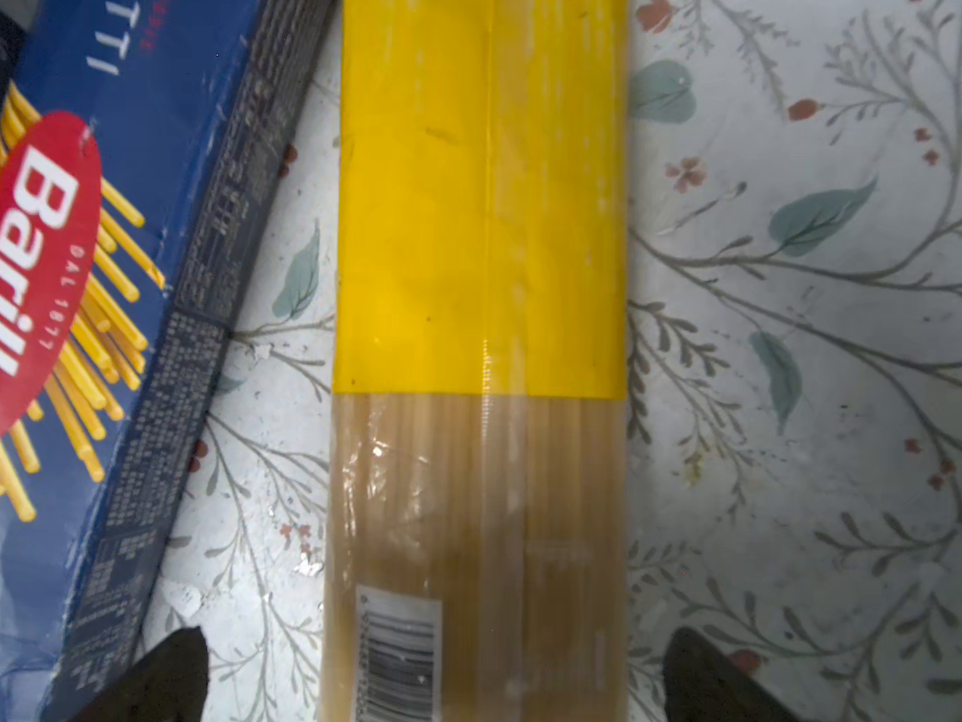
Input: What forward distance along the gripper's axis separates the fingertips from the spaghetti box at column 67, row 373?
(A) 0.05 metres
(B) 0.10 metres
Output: (A) 0.05 metres
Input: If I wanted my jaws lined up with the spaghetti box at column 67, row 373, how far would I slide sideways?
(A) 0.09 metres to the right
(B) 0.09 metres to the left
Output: (B) 0.09 metres to the left
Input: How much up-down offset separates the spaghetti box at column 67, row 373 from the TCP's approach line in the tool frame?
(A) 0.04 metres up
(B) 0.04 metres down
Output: (A) 0.04 metres up
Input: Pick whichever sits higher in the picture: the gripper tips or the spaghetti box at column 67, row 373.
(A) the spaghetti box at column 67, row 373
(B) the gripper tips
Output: (A) the spaghetti box at column 67, row 373
